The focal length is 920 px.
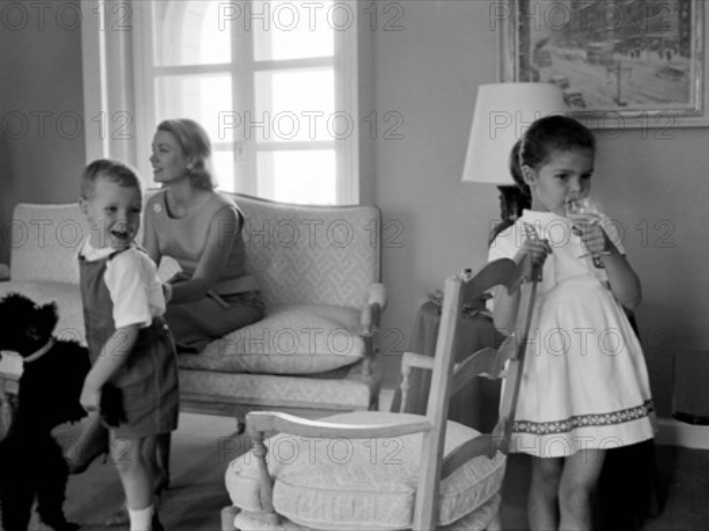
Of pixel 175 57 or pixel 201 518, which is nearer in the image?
pixel 201 518

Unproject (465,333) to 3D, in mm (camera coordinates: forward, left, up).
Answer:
(2796, -337, -208)

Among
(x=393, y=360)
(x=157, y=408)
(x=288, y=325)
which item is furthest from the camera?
(x=393, y=360)

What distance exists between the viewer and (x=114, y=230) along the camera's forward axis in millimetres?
2654

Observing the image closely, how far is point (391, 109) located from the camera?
4251mm

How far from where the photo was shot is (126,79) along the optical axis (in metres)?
4.79

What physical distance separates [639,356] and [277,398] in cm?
142

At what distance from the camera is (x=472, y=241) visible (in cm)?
419

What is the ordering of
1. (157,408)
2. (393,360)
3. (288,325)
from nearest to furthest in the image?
(157,408)
(288,325)
(393,360)

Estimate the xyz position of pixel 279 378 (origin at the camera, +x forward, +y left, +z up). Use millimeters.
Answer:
(3372, 273, -415)

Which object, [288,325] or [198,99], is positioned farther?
[198,99]

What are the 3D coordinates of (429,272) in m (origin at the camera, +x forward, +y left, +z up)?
(4.27, -0.35, -0.03)

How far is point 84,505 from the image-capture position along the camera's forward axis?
3282 mm

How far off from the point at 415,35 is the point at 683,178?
1329mm

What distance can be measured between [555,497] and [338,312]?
4.60ft

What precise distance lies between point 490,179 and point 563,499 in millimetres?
1460

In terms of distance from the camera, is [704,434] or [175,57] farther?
[175,57]

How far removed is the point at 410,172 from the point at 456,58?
0.55m

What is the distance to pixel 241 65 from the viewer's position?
15.0ft

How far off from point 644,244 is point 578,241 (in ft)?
5.29

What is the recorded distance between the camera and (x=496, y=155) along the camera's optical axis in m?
3.56

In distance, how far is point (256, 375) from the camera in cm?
340

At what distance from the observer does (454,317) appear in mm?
1769
